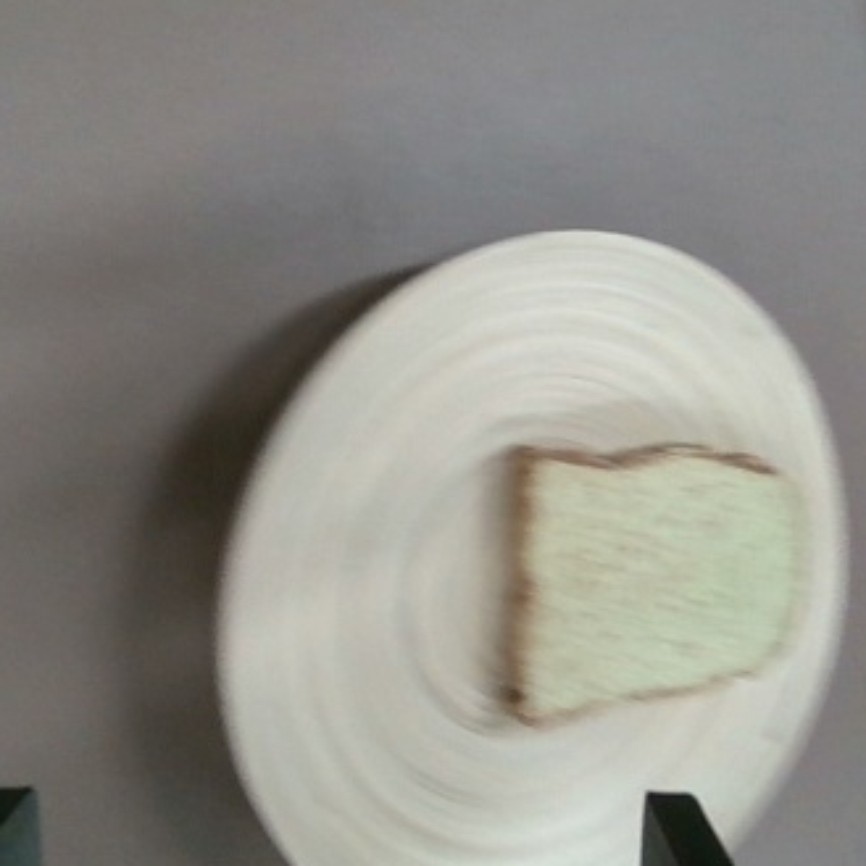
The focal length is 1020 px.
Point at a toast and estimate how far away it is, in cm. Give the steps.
Position in the image: (659, 583)
Edge pixels: (654, 446), (654, 698)
Span in pixels = 698 - 446 = 252 px
Physical span ≈ 11.2 cm
Distance from the camera = focal length * physical span / span in pixels = 1020 * 11.2 / 252 = 45.3 cm
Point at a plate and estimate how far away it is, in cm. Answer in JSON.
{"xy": [375, 643], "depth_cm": 40.3}
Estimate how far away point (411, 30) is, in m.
0.399
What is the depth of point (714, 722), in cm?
47.8
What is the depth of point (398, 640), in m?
0.410
